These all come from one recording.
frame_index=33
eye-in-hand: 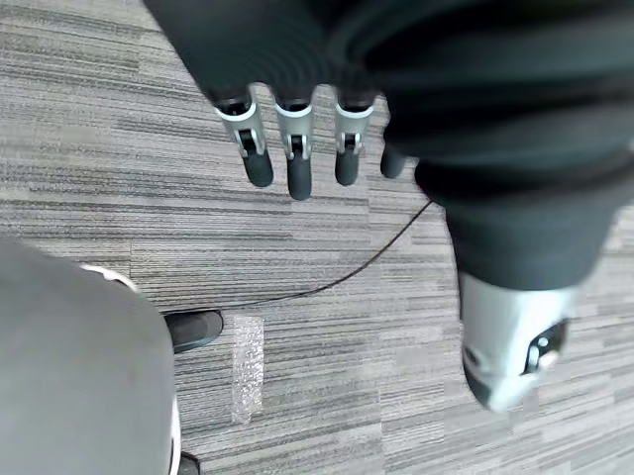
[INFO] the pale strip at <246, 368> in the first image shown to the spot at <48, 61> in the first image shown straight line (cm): 67.1
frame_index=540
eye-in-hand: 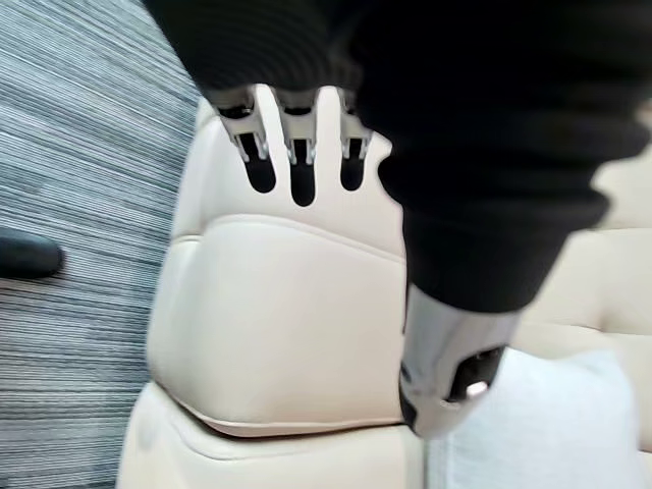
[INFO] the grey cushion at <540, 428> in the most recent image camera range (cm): 33.1
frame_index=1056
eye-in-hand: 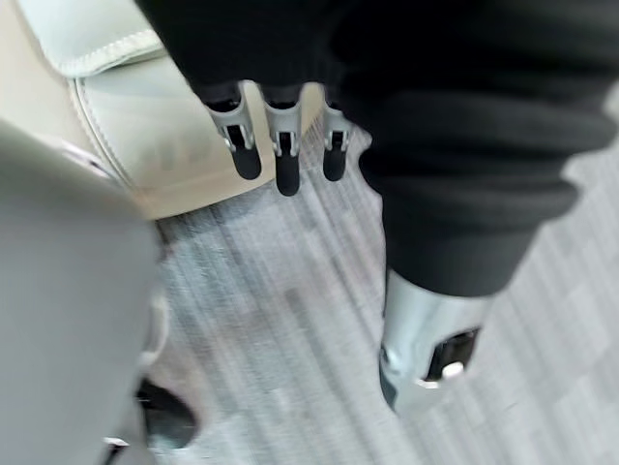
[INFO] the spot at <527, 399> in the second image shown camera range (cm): 33.9
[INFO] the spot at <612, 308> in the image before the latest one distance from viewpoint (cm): 57.7
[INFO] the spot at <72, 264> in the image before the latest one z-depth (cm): 49.5
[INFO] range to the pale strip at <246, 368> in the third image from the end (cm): 57.9
